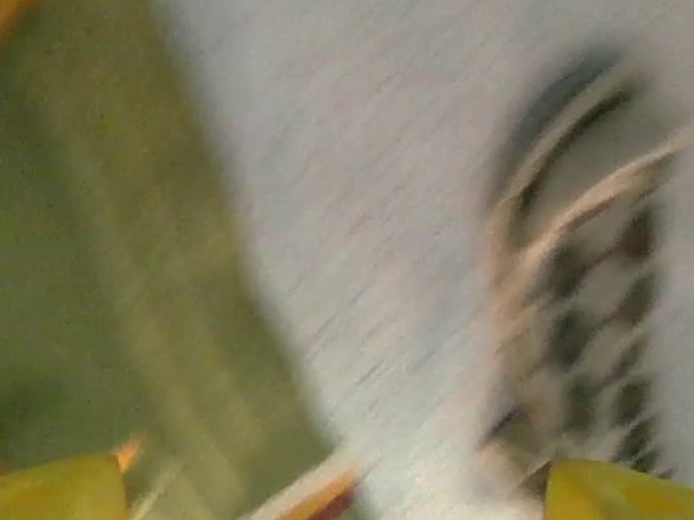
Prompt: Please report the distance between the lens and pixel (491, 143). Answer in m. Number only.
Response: 0.26

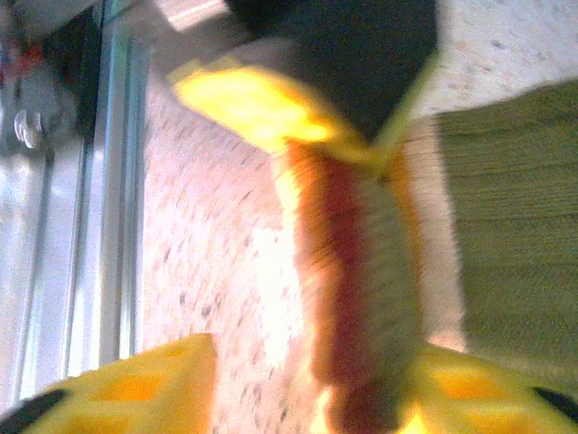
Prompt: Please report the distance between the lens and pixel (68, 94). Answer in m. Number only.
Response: 0.20

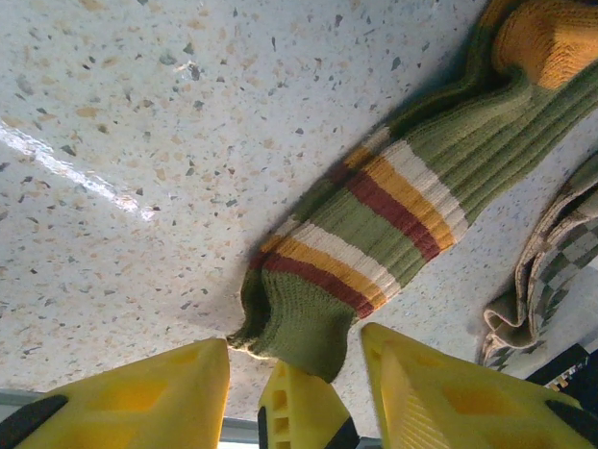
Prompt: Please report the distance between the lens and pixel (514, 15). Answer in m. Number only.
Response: 0.12

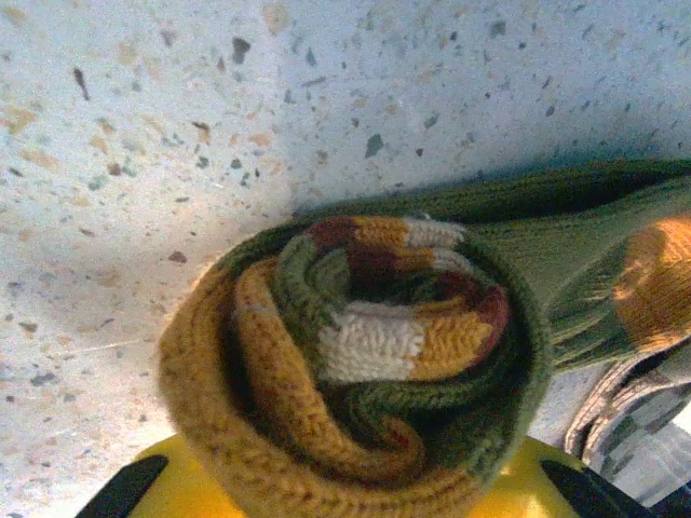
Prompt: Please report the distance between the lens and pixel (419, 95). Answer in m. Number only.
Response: 0.07

